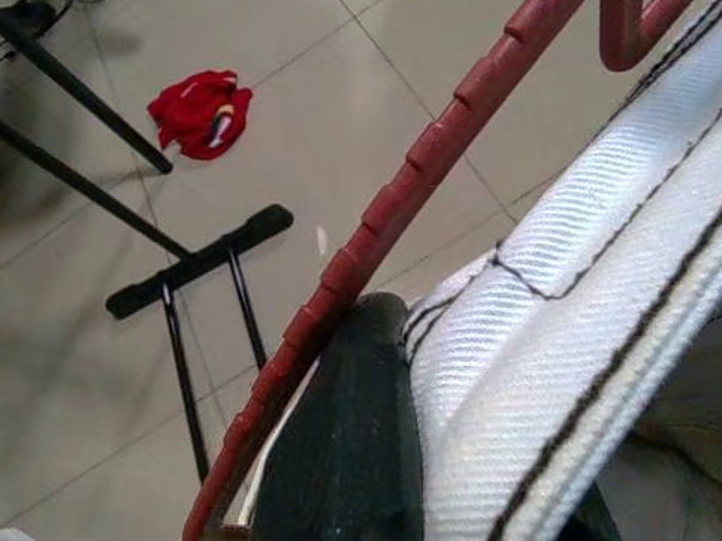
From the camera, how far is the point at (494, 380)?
6.5 centimetres.
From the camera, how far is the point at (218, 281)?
101.7 centimetres.
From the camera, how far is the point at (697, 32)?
9.0 centimetres.
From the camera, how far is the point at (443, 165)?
8.2 centimetres.
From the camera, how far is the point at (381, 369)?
7.0 centimetres.
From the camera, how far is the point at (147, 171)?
116.3 centimetres.
